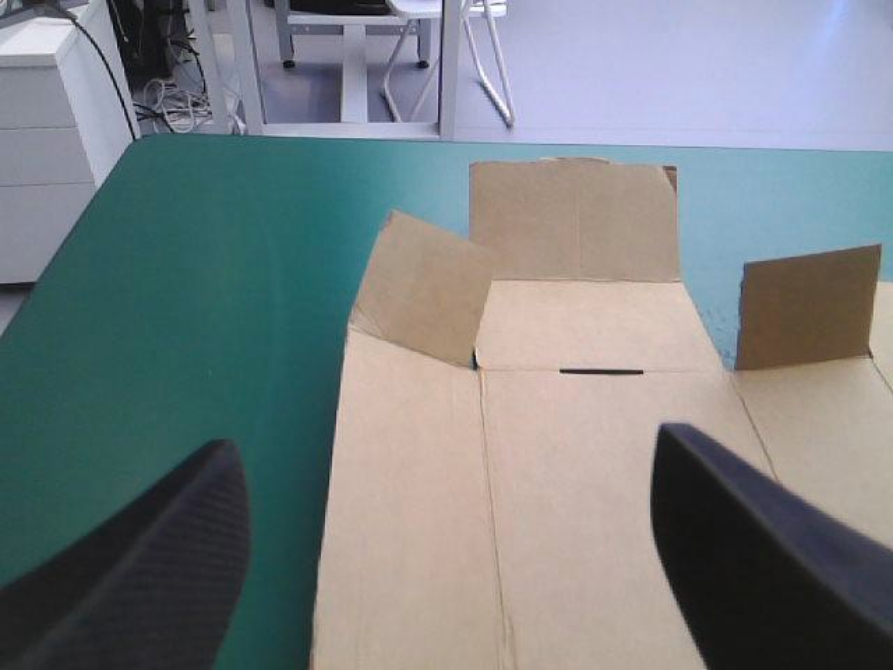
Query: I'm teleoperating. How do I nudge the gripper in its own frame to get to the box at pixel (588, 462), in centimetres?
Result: right by 9 cm, down by 18 cm, forward by 27 cm
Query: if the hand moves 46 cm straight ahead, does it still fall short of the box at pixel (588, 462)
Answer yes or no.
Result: no
